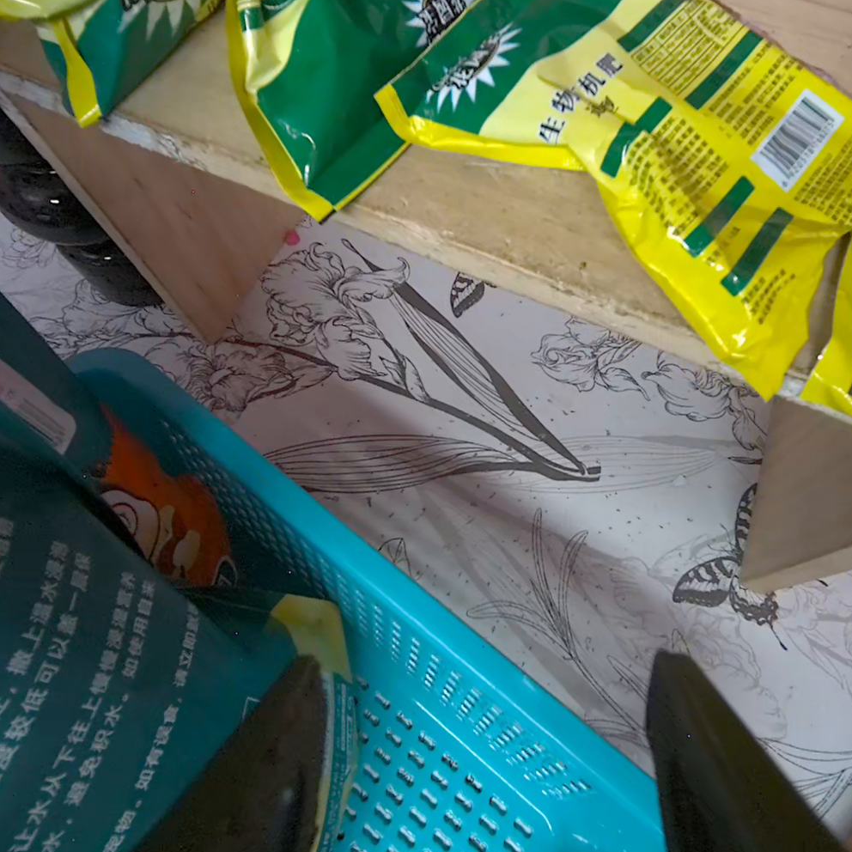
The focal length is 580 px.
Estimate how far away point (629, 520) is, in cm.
36.2
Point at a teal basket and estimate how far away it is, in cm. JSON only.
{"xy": [493, 794], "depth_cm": 29.8}
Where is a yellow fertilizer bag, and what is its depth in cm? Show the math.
Pixel: (596, 71)
Edge pixels: (476, 2), (827, 254)
Size in pixels = √((827 − 476)² + (254 − 2)²) = 432 px
Physical size ≈ 14.0 cm
Distance from the camera = focal length × physical size / size in pixels = 580 × 14.0 / 432 = 18.8 cm
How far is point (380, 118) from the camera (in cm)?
19.2
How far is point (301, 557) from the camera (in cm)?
28.5
